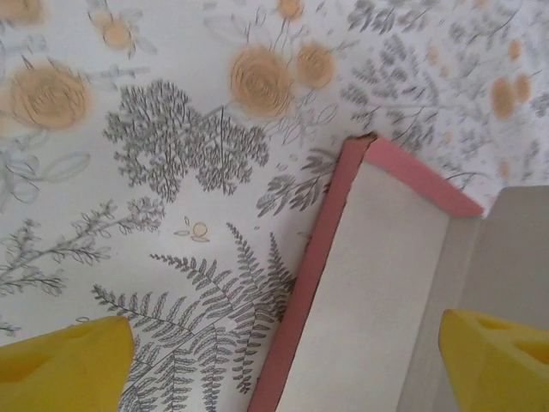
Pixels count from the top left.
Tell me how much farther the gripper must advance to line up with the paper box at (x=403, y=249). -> The paper box at (x=403, y=249) is 15 centimetres ahead.
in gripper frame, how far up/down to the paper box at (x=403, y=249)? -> It's 7 centimetres down in the gripper's frame.
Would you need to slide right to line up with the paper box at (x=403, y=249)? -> Yep.
